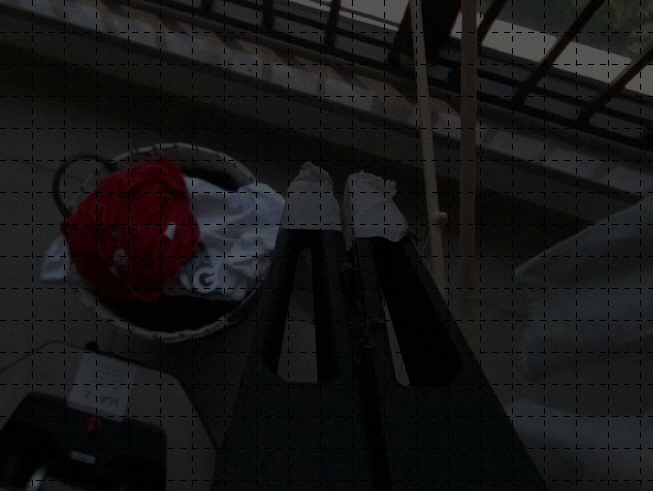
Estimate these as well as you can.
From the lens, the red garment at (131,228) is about 1.0 m away.
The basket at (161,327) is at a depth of 1.1 m.
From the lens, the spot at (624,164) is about 1.3 m away.
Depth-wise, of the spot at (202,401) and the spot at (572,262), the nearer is the spot at (572,262).
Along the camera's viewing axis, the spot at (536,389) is 1.4 m out.
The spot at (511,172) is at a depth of 1.4 m.
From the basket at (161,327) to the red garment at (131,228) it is 0.2 m.
